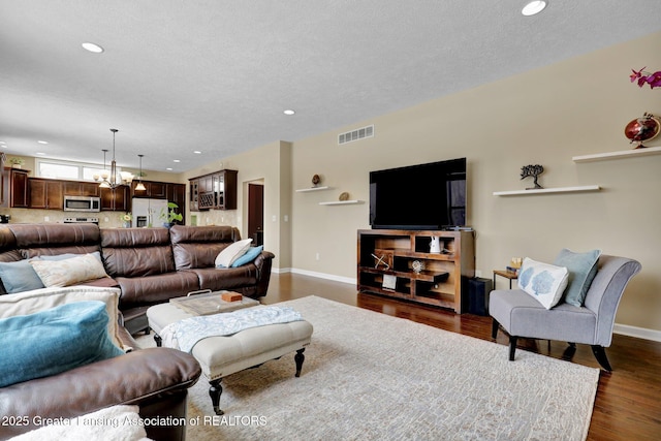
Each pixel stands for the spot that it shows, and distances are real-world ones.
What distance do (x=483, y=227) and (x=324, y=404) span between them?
9.64 feet

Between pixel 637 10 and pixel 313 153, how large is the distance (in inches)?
178

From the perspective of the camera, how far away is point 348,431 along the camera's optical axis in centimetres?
153

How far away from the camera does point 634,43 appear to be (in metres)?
2.81

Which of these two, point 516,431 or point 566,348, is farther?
point 566,348

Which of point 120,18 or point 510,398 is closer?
point 510,398

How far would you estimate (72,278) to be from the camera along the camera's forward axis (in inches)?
105

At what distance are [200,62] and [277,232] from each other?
144 inches

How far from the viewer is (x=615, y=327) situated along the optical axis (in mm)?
2900

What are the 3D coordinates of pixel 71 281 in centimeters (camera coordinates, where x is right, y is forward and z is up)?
(-225, 264, -53)

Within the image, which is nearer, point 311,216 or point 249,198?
point 311,216

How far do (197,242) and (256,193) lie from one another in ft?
12.7

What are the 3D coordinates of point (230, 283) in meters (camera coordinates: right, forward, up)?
(-1.17, 3.58, -0.74)

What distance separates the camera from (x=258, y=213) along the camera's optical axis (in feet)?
25.7

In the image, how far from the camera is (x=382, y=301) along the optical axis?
4.06 meters

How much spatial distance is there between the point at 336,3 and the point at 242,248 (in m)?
2.80

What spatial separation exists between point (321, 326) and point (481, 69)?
3.26 meters

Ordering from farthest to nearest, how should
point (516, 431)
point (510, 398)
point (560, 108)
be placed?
1. point (560, 108)
2. point (510, 398)
3. point (516, 431)

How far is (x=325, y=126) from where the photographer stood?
539 centimetres

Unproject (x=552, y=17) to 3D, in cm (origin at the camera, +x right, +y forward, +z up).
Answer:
(182, 250, 167)

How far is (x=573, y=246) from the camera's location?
122 inches

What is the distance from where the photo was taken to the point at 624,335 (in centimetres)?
284

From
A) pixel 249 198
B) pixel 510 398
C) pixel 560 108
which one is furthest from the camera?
pixel 249 198
